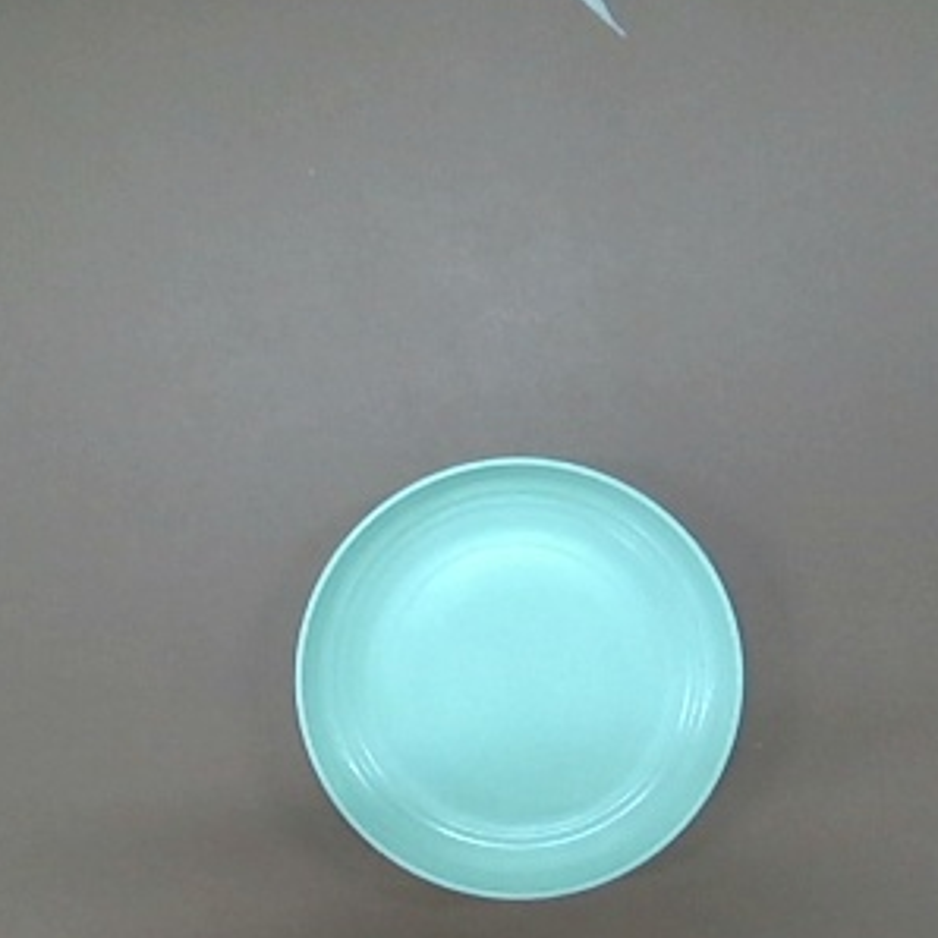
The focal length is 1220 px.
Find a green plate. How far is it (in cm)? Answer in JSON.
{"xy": [520, 646], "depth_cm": 55.9}
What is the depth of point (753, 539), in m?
0.556
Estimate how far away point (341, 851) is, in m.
0.575
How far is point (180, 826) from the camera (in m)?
0.576
